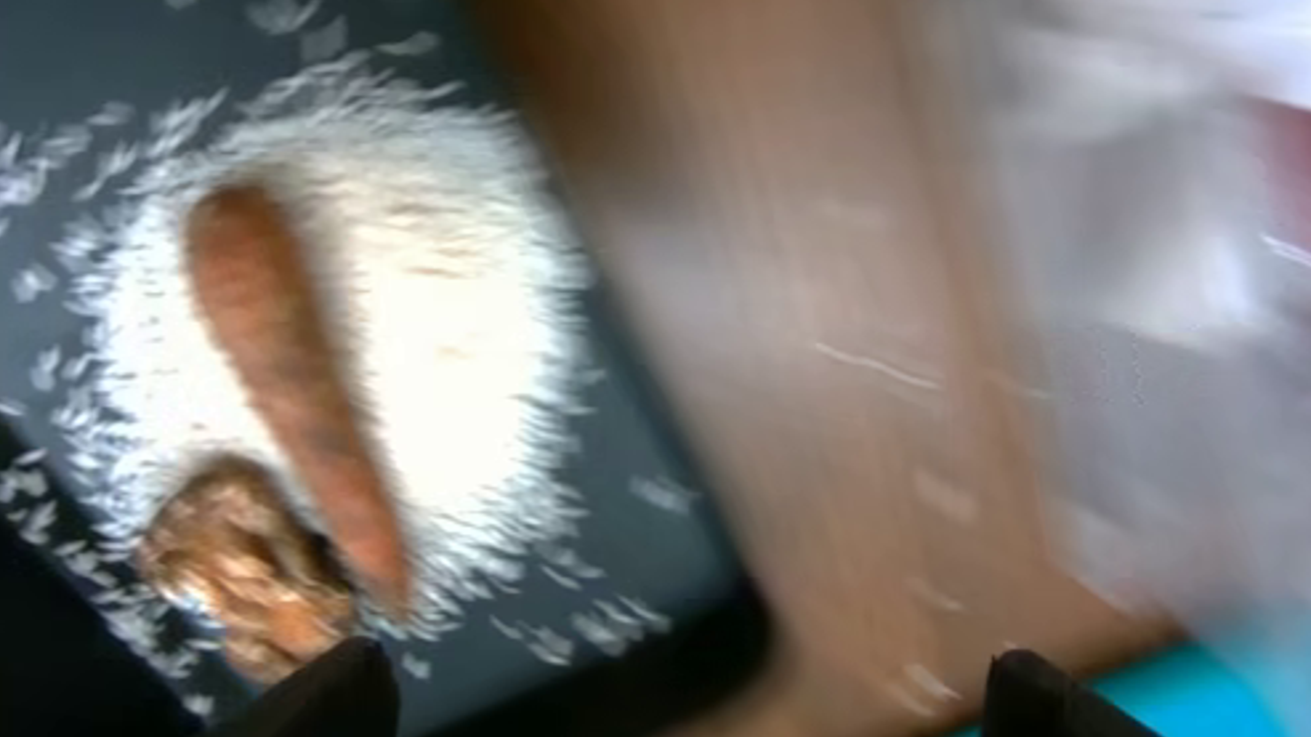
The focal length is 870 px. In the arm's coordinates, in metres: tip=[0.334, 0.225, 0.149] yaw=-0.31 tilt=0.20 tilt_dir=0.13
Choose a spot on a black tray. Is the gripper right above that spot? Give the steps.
Black tray: pixel (6, 17)
Going straight down, the gripper lands at: (590, 306)
Error right in the image ≈ -0.124 m
Error up in the image ≈ 0.070 m
Image right, in the arm's axes = (cos(yaw), sin(yaw)) = (cos(-0.31), sin(-0.31)) = (0.952, -0.305)
Image up, in the arm's axes = (-sin(yaw), cos(yaw)) = (0.305, 0.952)
Move = error right · image right + error up · image up = -0.124 · (0.952, -0.305) + 0.070 · (0.305, 0.952) = (-0.097, 0.104) m
Target = tip + move = (0.334, 0.225) + (-0.097, 0.104) = (0.237, 0.329) m
Length of the move = √((-0.097)² + 0.104²) = 0.142 m
Lined up (within 0.02 m)? 0.142 ≥ 0.02, so no
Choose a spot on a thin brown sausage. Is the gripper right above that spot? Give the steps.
Thin brown sausage: pixel (253, 291)
Going straight down, the gripper lands at: (590, 306)
Error right in the image ≈ -0.081 m
Error up in the image ≈ 0.009 m
Image right, in the arm's axes = (cos(yaw), sin(yaw)) = (cos(-0.31), sin(-0.31)) = (0.952, -0.305)
Image up, in the arm's axes = (-sin(yaw), cos(yaw)) = (0.305, 0.952)
Move = error right · image right + error up · image up = -0.081 · (0.952, -0.305) + 0.009 · (0.305, 0.952) = (-0.074, 0.033) m
Target = tip + move = (0.334, 0.225) + (-0.074, 0.033) = (0.260, 0.258) m
Length of the move = √((-0.074)² + 0.033²) = 0.081 m
Lined up (within 0.02 m)? 0.081 ≥ 0.02, so no
